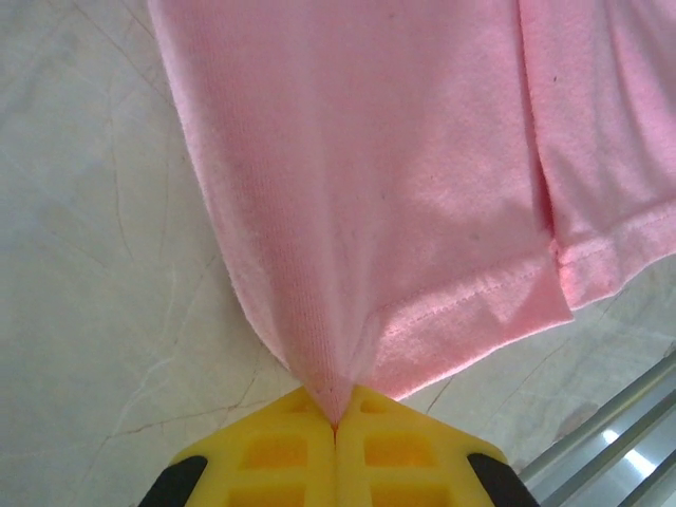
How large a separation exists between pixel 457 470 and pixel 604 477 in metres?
0.151

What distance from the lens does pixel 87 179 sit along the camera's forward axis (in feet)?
0.239

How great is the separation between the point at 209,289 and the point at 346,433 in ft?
0.127

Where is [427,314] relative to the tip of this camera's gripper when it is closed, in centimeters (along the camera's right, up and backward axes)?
(2.3, 2.1, -1.0)

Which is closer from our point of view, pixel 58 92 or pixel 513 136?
pixel 58 92

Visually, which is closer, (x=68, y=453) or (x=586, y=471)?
(x=68, y=453)

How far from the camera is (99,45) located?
0.237ft

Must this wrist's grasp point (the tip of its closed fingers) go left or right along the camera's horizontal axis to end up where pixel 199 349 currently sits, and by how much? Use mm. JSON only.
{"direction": "left", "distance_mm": 28}

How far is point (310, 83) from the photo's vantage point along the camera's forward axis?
88 mm

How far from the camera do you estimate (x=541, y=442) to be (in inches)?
5.58

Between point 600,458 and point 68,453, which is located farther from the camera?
point 600,458

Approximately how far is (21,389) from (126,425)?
0.019m

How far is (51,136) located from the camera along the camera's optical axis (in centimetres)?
7.0

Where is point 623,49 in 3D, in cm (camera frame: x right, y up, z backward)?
(9.9, 7.0, -14.0)

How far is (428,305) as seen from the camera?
0.103m

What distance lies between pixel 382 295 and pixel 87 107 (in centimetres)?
7.1

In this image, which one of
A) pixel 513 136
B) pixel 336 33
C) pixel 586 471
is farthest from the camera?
pixel 586 471

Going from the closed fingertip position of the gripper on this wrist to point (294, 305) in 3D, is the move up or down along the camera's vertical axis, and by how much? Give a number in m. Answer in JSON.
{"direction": "up", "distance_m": 0.025}

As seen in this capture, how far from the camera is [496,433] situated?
5.12 inches

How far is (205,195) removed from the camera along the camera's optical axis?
81mm

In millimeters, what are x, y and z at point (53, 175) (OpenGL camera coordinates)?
(-48, 14, -70)

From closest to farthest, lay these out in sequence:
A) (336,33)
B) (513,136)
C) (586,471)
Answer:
(336,33) < (513,136) < (586,471)

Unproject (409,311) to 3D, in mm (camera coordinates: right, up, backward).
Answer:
(19, -14, -101)

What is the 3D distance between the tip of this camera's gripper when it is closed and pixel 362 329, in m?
0.019

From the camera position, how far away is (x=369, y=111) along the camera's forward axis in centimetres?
9.7

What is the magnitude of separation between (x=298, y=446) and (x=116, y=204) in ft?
0.176
